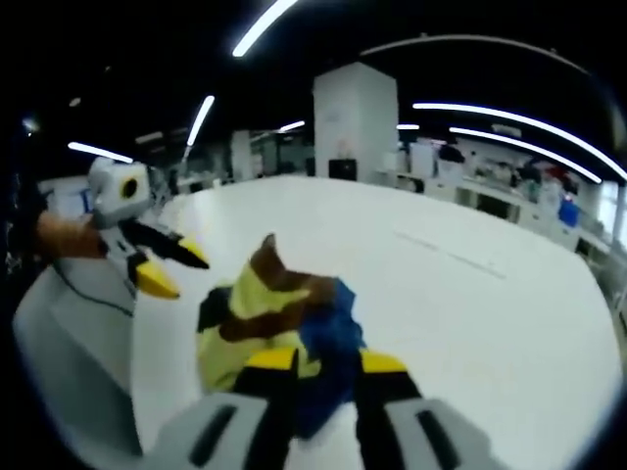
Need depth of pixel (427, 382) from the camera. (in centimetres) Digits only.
14.4

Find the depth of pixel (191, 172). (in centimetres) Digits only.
424.0

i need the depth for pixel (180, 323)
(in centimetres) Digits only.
21.8

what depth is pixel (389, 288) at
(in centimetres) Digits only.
28.4

